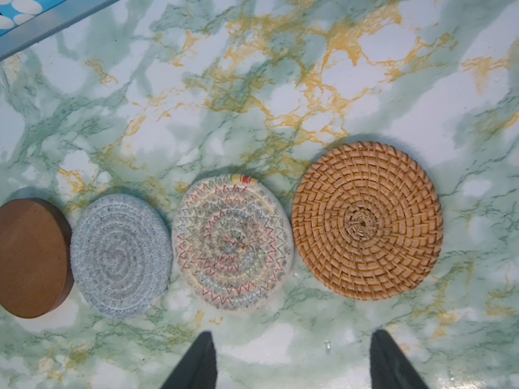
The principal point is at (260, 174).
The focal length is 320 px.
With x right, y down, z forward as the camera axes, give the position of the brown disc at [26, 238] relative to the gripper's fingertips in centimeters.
(-24.2, 1.1, 20.3)
